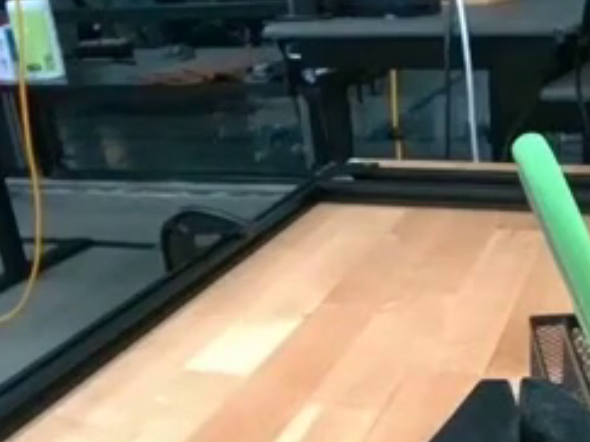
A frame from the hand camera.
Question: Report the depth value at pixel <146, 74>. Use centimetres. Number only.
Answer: 249.4

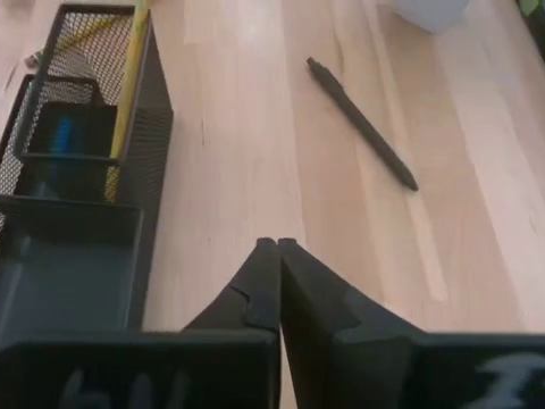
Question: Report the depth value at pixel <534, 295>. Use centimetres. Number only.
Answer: 26.8

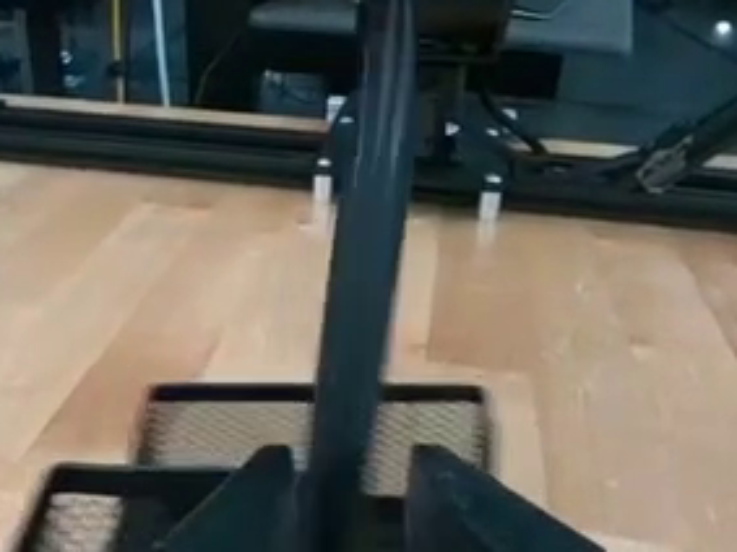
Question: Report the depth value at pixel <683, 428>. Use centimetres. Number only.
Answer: 35.8

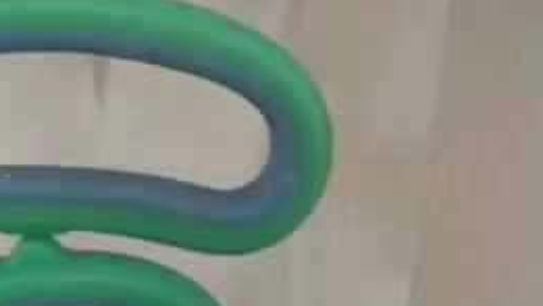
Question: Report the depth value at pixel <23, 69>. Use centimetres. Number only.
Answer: 19.1

